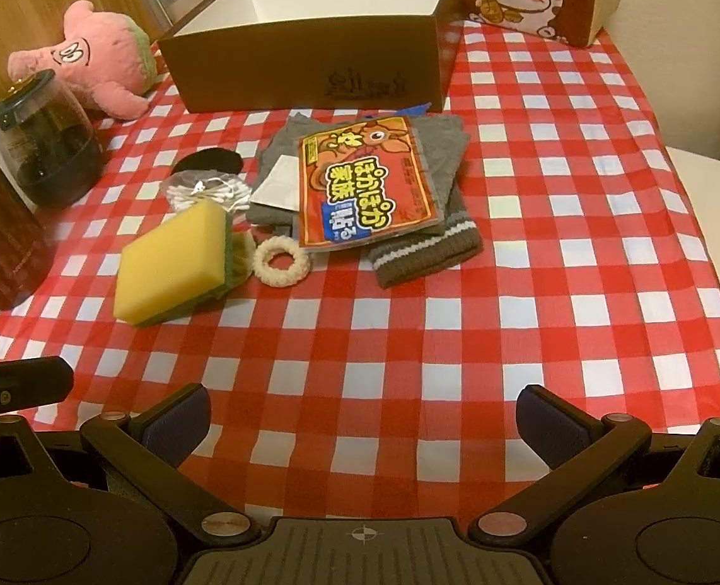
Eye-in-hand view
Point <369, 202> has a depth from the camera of 0.36m.
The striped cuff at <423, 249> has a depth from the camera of 0.35m.
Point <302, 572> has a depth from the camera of 0.05m.
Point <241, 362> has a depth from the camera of 0.34m.
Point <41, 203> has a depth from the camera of 0.49m.
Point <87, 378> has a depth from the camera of 0.35m.
